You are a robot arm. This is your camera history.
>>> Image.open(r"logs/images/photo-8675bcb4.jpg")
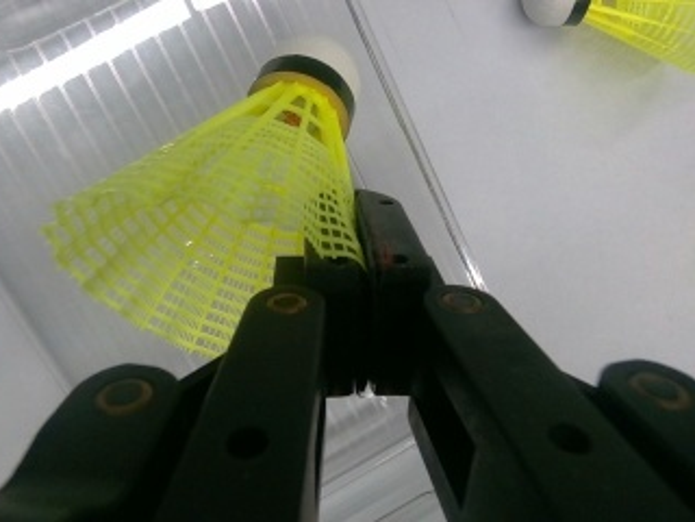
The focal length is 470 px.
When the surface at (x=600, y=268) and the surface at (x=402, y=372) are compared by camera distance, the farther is the surface at (x=600, y=268).
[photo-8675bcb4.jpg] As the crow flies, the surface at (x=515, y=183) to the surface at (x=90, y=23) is 19.2 centimetres.
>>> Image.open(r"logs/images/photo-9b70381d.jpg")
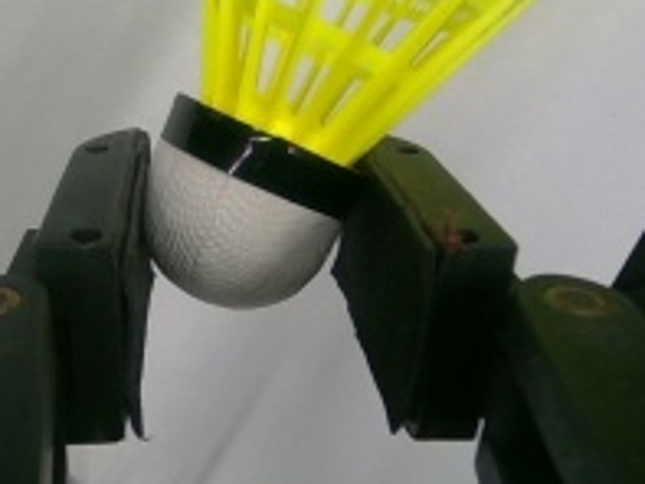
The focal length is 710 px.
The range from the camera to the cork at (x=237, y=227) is 9.2 centimetres.
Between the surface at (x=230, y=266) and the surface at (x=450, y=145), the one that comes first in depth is the surface at (x=230, y=266).
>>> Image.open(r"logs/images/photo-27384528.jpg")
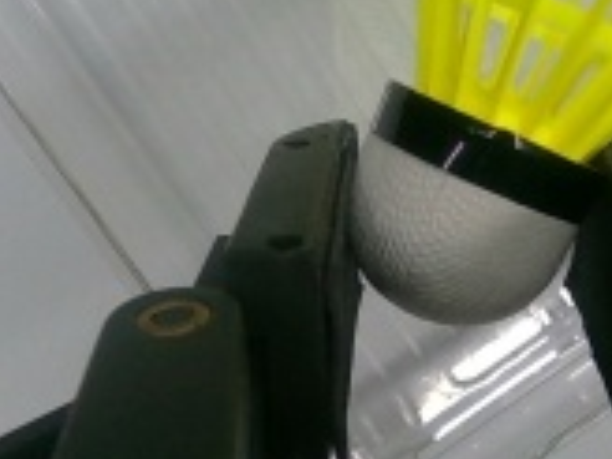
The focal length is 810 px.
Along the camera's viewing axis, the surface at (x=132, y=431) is 6.5 centimetres out.
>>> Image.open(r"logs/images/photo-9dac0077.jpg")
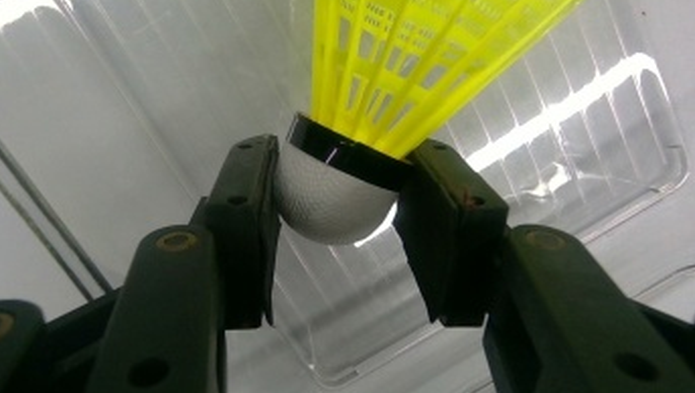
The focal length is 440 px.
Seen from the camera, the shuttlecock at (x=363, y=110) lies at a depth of 8.9 centimetres.
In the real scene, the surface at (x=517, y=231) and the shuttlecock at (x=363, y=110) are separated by 3.7 centimetres, point to point.
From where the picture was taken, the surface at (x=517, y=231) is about 8.1 centimetres away.
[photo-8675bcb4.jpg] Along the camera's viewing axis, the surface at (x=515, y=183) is 22.3 centimetres out.
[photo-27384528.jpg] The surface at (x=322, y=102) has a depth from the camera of 20.2 centimetres.
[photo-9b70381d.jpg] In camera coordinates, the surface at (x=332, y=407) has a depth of 20.5 centimetres.
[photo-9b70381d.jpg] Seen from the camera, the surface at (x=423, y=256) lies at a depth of 8.3 centimetres.
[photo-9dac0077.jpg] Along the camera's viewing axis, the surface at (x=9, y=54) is 11.7 centimetres out.
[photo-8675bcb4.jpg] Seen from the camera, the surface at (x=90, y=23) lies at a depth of 17.6 centimetres.
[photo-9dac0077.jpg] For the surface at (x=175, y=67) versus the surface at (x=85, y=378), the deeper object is the surface at (x=175, y=67).
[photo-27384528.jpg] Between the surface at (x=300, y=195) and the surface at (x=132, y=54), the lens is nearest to the surface at (x=300, y=195).
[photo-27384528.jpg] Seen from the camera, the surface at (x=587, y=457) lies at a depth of 21.0 centimetres.
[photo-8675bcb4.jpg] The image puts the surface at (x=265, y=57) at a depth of 19.1 centimetres.
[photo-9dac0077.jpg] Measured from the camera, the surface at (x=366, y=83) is 8.7 centimetres away.
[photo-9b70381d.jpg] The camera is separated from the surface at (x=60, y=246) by 7.5 centimetres.
